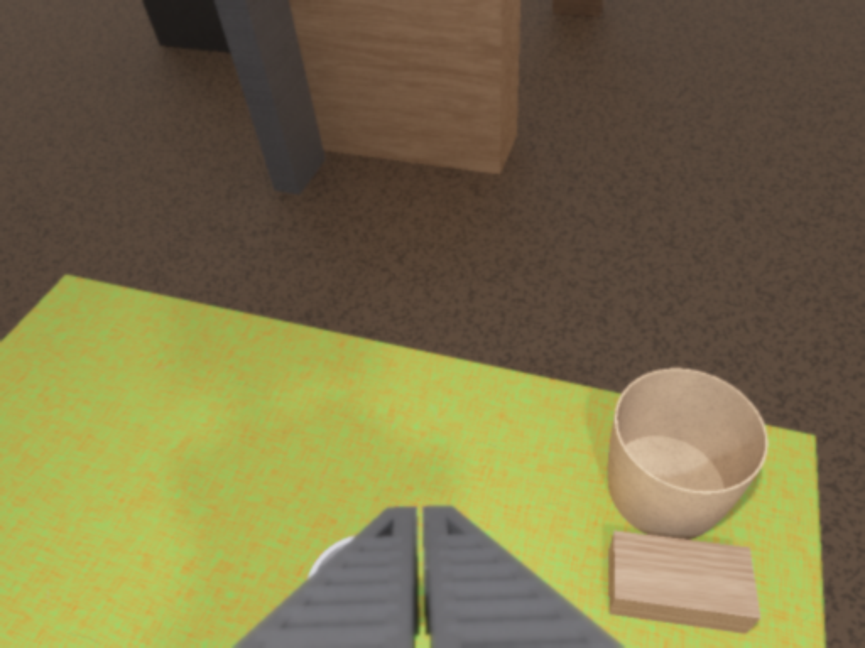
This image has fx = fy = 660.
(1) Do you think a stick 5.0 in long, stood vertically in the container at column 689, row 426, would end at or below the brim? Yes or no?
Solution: No.
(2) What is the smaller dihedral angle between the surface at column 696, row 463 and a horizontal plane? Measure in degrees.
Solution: 1
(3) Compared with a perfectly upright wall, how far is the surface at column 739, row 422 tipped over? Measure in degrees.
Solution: 2
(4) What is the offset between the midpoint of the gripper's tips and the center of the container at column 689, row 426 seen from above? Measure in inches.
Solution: 9.1
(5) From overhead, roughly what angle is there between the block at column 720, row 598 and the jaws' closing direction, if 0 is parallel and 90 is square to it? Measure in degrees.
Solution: 11
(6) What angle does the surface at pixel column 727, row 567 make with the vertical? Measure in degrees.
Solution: 90
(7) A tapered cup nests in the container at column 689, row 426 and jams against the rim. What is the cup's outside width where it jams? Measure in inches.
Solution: 3.6
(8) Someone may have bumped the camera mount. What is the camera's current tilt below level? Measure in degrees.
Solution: 49
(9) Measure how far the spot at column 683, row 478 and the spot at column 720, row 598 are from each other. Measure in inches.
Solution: 3.8
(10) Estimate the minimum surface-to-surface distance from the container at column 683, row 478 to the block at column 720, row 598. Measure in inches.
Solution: 0.3
